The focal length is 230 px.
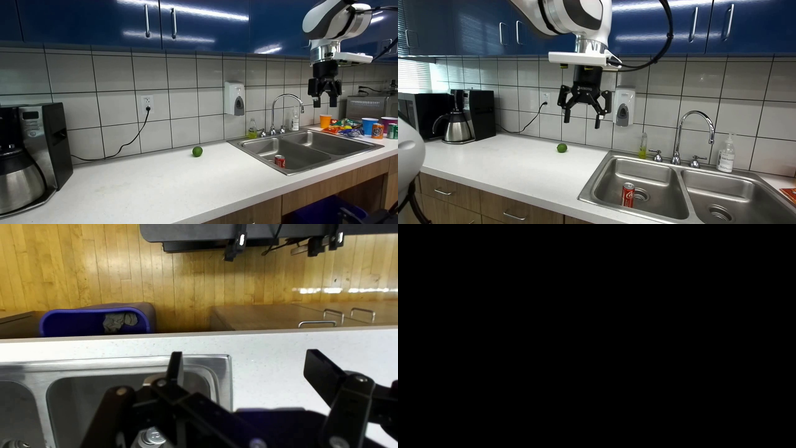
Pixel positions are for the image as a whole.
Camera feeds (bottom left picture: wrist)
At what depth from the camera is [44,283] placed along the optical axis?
4.123 ft

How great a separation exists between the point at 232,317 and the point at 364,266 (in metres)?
1.01

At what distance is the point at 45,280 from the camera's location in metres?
1.25

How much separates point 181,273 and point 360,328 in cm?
95.1

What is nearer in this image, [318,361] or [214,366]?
[318,361]

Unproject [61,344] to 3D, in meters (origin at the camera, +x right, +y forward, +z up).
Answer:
(-0.287, 0.467, -0.023)

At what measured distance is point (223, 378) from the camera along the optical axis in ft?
1.65

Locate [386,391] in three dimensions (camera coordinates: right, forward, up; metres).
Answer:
(0.092, 0.113, -0.029)

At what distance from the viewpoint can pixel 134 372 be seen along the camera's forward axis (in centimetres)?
49.3

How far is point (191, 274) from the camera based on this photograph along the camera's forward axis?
4.174 feet

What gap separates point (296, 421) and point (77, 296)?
55.87 inches

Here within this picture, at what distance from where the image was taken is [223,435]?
7.3 cm

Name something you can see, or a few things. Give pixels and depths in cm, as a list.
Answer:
- white counter (268,361): 50.1 cm

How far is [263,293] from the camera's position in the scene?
1320 millimetres

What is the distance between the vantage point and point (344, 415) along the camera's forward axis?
81mm

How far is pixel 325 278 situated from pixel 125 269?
114.5 cm

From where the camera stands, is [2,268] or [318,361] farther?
[2,268]

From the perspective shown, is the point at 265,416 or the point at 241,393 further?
the point at 241,393
